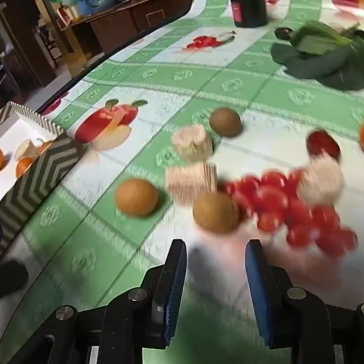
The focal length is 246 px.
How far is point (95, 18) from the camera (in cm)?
117.3
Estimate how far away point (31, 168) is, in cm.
16.8
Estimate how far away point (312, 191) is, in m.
0.13
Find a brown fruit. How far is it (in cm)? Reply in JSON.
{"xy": [217, 212], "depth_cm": 12.6}
